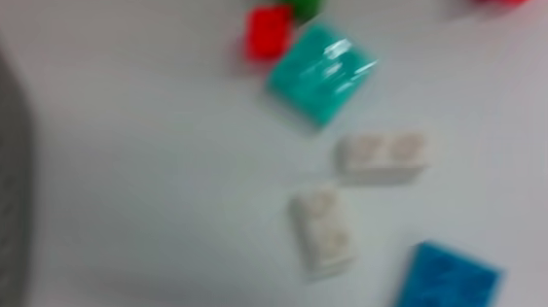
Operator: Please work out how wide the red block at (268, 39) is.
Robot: 1.8 cm
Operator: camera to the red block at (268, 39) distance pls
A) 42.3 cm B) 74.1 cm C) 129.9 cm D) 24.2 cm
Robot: D
